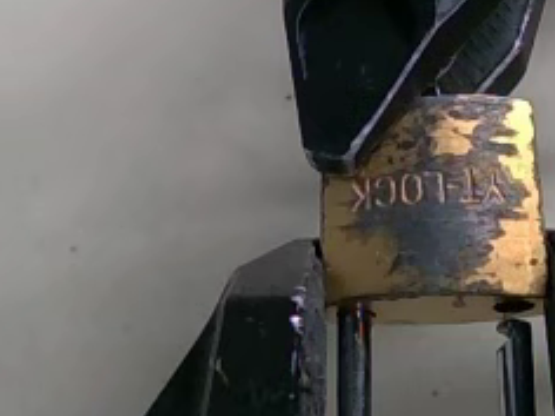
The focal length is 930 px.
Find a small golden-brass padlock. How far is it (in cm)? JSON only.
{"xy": [431, 236], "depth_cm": 9.6}
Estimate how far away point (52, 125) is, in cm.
23.0
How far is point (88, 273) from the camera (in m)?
0.203
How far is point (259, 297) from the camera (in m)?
0.081
